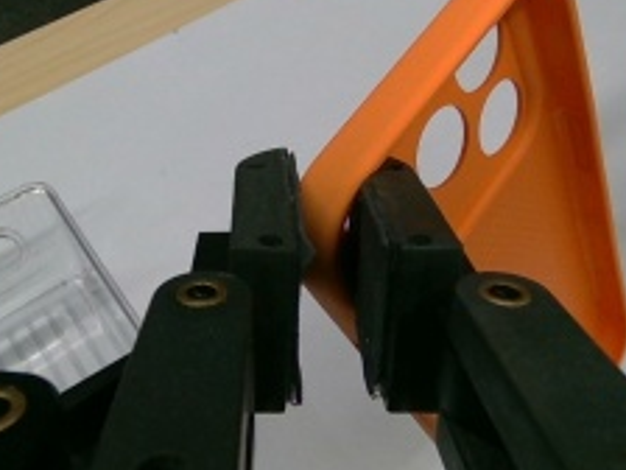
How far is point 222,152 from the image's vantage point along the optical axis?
366mm

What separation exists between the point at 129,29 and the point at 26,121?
0.425ft

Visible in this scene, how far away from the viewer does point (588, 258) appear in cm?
17.3

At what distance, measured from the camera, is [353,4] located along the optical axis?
0.451 meters

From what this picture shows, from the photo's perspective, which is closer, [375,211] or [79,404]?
[79,404]

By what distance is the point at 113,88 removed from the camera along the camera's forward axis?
39.6cm

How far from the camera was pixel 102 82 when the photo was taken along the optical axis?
0.398m

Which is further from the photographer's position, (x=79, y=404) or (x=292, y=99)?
(x=292, y=99)

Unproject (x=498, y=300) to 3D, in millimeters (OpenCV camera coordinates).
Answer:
(22, 8, 75)

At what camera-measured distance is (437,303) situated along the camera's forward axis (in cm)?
8.2

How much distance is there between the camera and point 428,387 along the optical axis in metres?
0.087

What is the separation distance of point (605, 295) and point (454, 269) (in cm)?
12.4

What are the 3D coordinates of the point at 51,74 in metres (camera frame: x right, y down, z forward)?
(-0.193, -0.118, 0.429)

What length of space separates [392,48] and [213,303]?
38.3 cm

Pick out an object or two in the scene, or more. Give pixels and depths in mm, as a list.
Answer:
- orange silicone phone case (515, 174): 132 mm

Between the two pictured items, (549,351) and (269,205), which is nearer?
(549,351)

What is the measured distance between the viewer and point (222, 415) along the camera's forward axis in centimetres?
5.7

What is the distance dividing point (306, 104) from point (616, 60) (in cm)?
22.0
